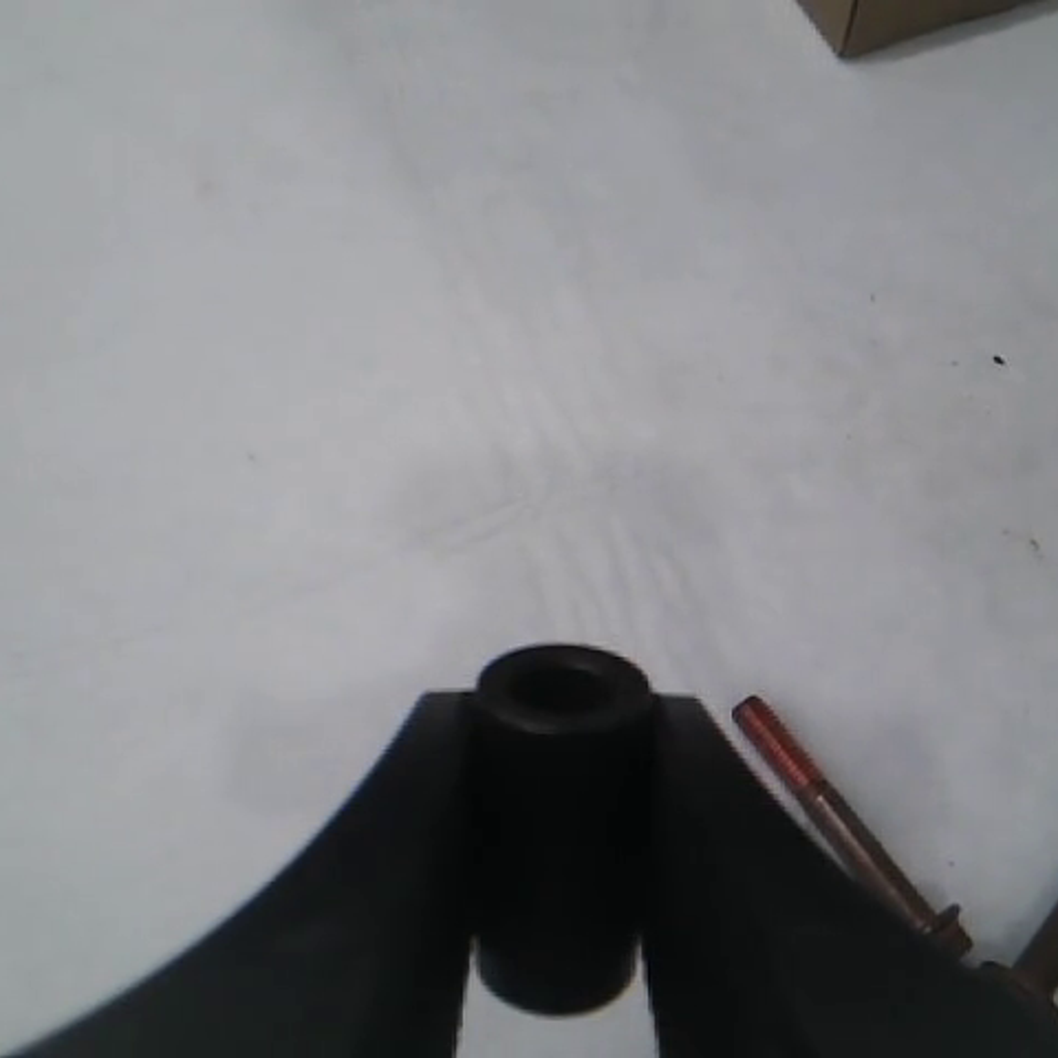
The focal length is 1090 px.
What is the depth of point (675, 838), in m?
0.095
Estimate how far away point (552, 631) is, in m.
0.295
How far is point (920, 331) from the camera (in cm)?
33.9
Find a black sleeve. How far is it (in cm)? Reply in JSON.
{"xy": [558, 860], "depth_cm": 10.6}
